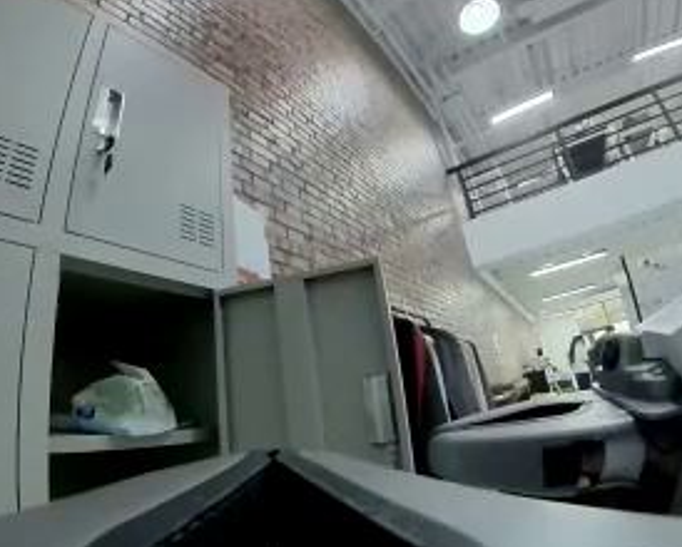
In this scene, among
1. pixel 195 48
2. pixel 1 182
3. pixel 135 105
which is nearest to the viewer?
pixel 1 182

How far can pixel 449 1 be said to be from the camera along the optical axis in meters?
3.981

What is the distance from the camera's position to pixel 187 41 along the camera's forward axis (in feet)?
4.372

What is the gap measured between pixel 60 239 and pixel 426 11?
5.051 meters

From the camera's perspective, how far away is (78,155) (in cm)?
40.9

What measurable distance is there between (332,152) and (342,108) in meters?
0.621

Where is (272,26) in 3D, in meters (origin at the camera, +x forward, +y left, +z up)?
(2.090, 0.375, 1.564)

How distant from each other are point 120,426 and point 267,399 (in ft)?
0.667

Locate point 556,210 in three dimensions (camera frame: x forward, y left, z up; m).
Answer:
(4.595, -2.748, 0.795)

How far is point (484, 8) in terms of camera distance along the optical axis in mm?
4029

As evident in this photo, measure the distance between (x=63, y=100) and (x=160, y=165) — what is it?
0.575 feet

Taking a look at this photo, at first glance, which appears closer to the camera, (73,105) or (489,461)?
(489,461)

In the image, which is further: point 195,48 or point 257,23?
point 257,23

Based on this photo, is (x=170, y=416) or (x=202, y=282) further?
(x=202, y=282)

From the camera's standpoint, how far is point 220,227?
0.612 metres

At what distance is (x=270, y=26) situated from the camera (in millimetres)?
2056

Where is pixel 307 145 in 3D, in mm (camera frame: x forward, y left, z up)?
(1973, 168, 696)

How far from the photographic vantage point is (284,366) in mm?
508

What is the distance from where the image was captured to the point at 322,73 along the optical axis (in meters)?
2.514

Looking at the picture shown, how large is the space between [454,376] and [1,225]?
1498mm

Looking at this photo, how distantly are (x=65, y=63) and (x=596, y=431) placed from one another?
689mm

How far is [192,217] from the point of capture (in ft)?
1.846

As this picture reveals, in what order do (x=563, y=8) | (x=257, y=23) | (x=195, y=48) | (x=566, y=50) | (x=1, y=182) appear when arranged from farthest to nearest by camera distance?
1. (x=566, y=50)
2. (x=563, y=8)
3. (x=257, y=23)
4. (x=195, y=48)
5. (x=1, y=182)
